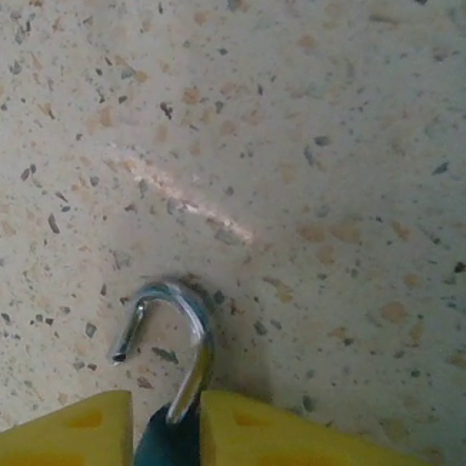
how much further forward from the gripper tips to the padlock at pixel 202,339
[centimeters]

0.9 cm

